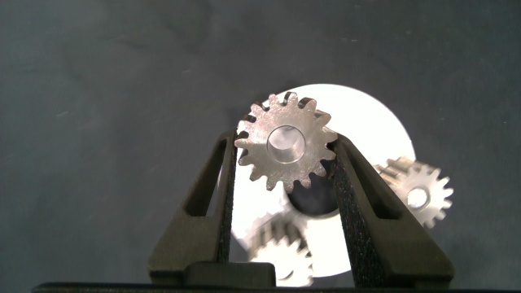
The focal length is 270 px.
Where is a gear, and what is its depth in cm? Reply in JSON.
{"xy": [286, 150], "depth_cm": 11.2}
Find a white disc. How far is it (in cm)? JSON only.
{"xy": [376, 129], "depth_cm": 18.2}
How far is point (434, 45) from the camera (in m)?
0.182
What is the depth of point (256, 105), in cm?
10.5
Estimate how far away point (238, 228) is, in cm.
18.7
